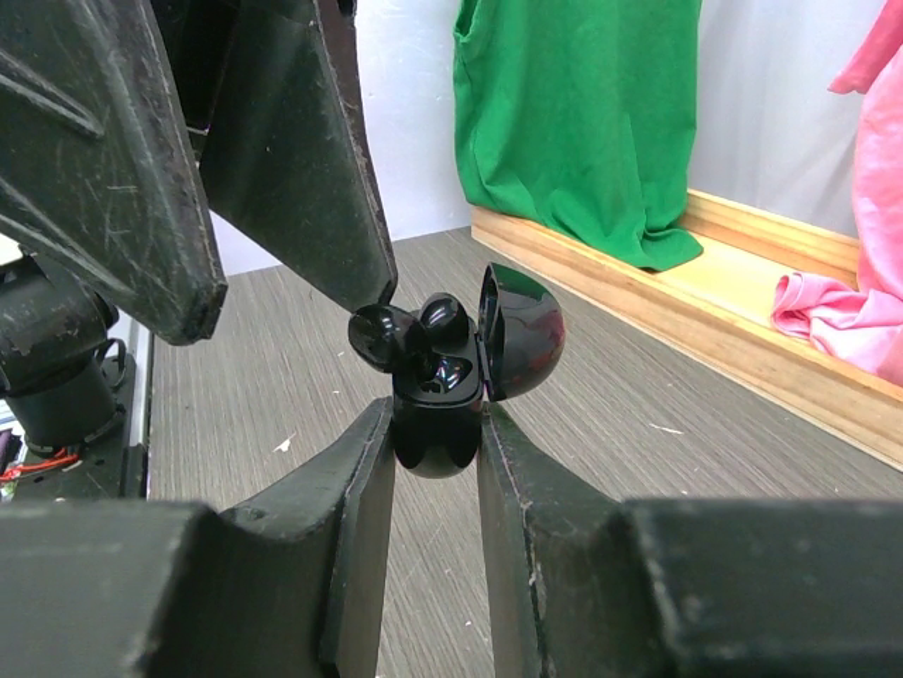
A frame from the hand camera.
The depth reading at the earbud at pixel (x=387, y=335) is 4.7in.
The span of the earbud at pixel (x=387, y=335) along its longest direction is 0.8in.
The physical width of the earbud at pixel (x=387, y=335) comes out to 0.6in.
